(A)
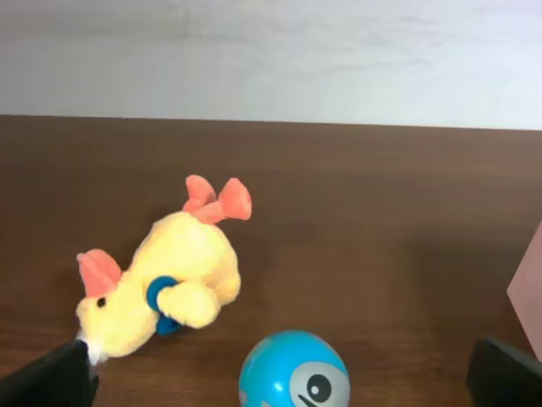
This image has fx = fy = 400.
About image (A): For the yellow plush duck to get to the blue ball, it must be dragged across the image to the right.
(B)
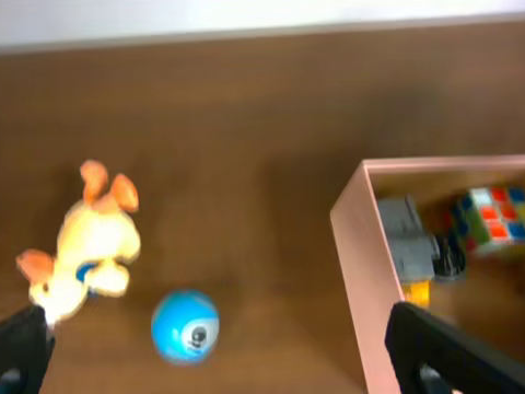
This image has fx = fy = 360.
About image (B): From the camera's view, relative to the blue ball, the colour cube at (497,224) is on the right.
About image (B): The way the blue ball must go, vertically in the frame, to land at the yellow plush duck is up.
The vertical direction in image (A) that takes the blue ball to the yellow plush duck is up.
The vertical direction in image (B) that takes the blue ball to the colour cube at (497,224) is up.
